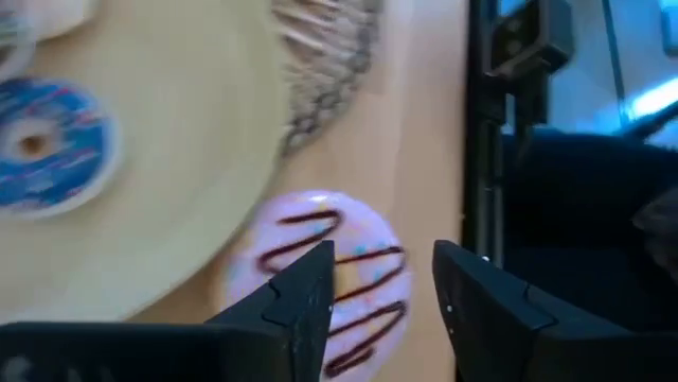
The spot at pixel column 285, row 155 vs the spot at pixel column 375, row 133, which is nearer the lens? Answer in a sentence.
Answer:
The spot at pixel column 285, row 155 and the spot at pixel column 375, row 133 differ in depth, and the closer of them is the spot at pixel column 285, row 155.
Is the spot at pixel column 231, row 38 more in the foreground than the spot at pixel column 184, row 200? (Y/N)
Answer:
N.
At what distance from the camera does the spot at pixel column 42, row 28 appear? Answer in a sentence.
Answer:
In camera coordinates, the spot at pixel column 42, row 28 has a depth of 12.3 centimetres.
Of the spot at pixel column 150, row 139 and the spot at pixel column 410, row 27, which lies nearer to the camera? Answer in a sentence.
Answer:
Of the spot at pixel column 150, row 139 and the spot at pixel column 410, row 27, the shallower in depth is the spot at pixel column 150, row 139.
